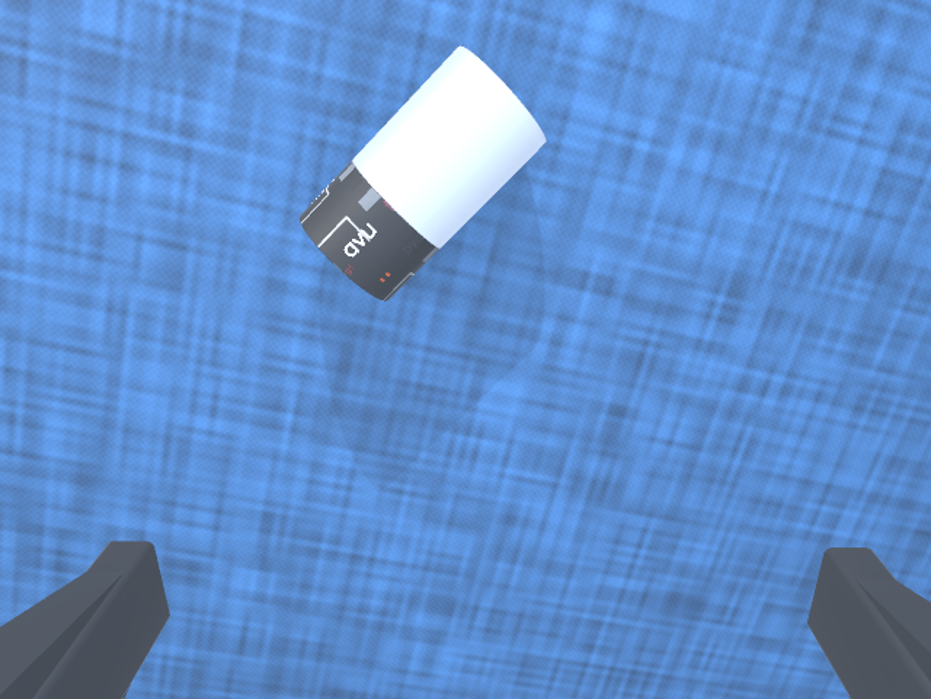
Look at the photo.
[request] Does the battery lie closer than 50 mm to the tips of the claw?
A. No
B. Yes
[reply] A.
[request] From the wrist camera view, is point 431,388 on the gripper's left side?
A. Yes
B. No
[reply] A.
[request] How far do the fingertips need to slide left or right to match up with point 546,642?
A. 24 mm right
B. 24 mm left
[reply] A.
